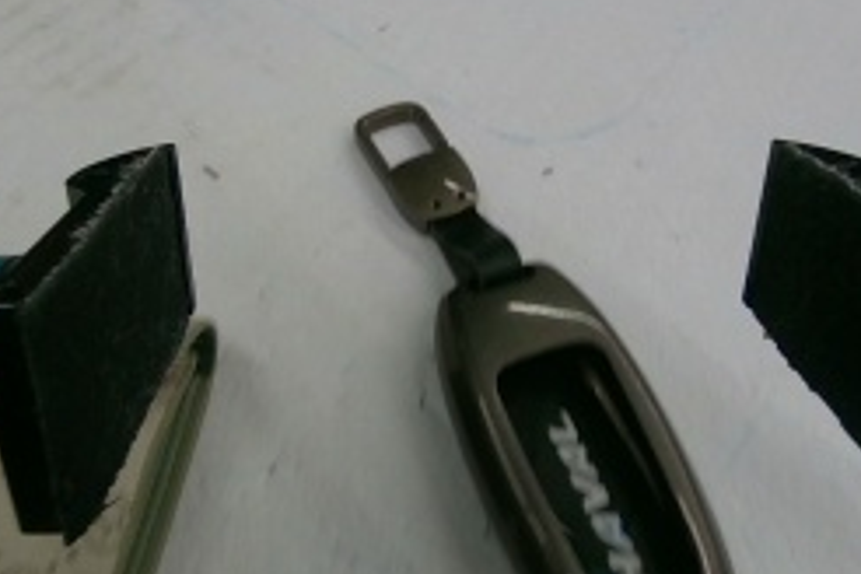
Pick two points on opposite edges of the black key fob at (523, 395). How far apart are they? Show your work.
True span ≈ 3.7 cm
Endpoints: (459, 425), (621, 350)
Apparent span = √((621 - 459)² + (425 - 350)²) = 179 px
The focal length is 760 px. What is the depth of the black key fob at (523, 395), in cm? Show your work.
Distance from the camera = focal length × true span / apparent span = 760 × 3.7 / 179 = 15.7 cm
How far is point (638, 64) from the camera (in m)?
0.234
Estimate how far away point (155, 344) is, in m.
0.096
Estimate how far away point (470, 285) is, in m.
0.170
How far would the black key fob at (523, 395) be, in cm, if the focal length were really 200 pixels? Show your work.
Distance from the camera = focal length × true span / apparent span = 200 × 3.7 / 179 = 4.1 cm
